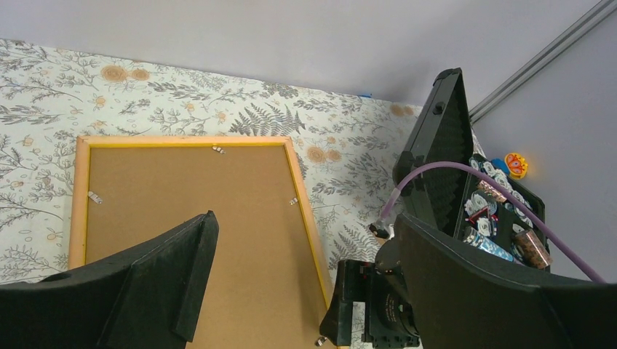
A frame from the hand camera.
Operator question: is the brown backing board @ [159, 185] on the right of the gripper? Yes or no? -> no
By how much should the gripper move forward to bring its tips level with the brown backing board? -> 215mm ahead.
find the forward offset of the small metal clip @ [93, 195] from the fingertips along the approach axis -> 177mm ahead.
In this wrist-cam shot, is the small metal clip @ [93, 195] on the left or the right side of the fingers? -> My answer: left.
